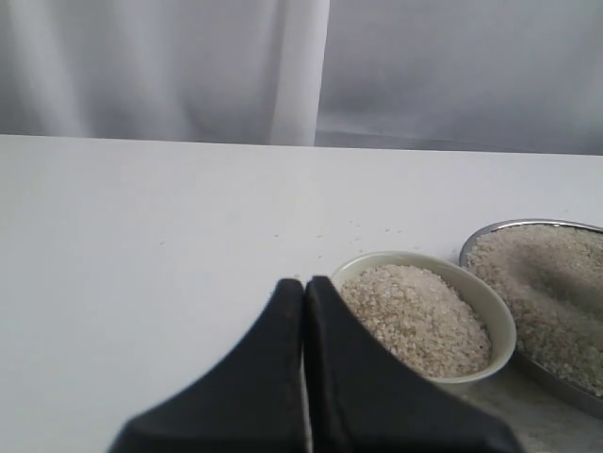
The surface at (x=245, y=209) has a depth from the camera of 0.511 metres.
The surface at (x=186, y=363) has a depth from the camera of 0.336 metres.
The surface at (x=73, y=161) has a depth from the camera of 0.582 metres.
The surface at (x=228, y=173) has a depth from the camera of 0.579 metres.
The surface at (x=149, y=250) has a depth from the camera of 0.442 metres.
The surface at (x=184, y=305) has a depth from the camera of 0.384 metres.
The surface at (x=369, y=342) appears at a camera distance of 0.082 metres.
The distance separating the surface at (x=186, y=363) and the surface at (x=184, y=305) is roughly 0.059 metres.
